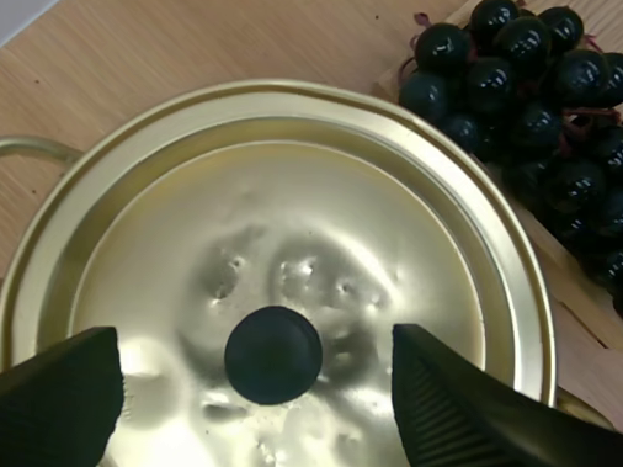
Prompt: I want the one farther from the camera, the spot at pixel x=159, y=327 or the spot at pixel x=544, y=422.
Response: spot at pixel x=159, y=327

Prompt: From where this photo was taken, how far away is the lid near x=336, y=223 in centimetres? Number only.
Response: 15

Prompt: Which is farther out, the spot at pixel x=436, y=457 or the spot at pixel x=272, y=441?
Response: spot at pixel x=272, y=441

Prompt: Looking at this photo, what's the depth of the knob near x=275, y=355 in centimetres? Number only.
Response: 14

Prompt: So how far away from us is the spot at pixel x=68, y=162 in this picture in centimetres? Number only.
Response: 16

Prompt: How far back from the lens is the spot at pixel x=598, y=69 in centimetres? Number only.
Response: 17

